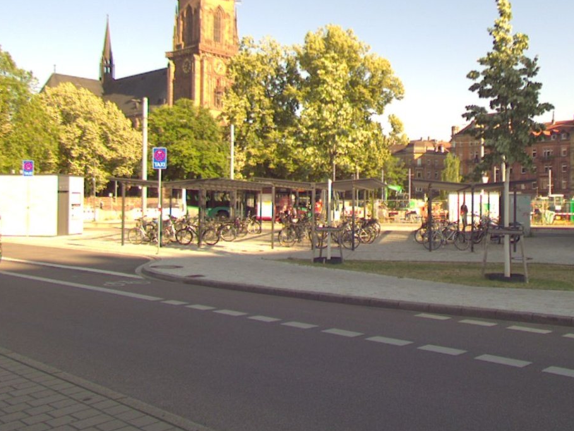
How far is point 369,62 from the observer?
63.5 m

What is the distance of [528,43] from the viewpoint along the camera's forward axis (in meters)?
12.9

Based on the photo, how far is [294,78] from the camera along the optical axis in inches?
2884

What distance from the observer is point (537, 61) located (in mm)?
12913

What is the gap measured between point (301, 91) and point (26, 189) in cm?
4026

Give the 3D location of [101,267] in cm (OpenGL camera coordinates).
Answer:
(-451, -121, -1624)

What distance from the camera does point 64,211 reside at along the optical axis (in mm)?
31925

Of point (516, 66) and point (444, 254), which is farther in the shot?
point (444, 254)

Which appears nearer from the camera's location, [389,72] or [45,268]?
[45,268]

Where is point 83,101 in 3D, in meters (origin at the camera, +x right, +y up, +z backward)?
(-25.52, 14.11, -82.55)

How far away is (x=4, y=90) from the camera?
71356mm

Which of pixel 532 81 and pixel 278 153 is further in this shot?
pixel 278 153

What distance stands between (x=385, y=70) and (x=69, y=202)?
40.7 m

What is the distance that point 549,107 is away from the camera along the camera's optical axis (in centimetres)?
1276

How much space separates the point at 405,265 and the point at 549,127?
7493mm

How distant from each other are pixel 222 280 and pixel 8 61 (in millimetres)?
72288

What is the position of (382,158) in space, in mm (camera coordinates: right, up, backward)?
(10612, 6036, -67936)

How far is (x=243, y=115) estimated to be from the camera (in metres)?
68.2

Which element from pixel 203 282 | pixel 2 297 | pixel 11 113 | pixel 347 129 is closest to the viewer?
pixel 2 297

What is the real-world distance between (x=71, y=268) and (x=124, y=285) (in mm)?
4594

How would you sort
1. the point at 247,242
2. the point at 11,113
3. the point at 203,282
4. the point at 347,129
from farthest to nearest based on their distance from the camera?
the point at 11,113
the point at 247,242
the point at 347,129
the point at 203,282

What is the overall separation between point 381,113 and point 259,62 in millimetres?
15635

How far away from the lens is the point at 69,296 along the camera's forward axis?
10.9 meters
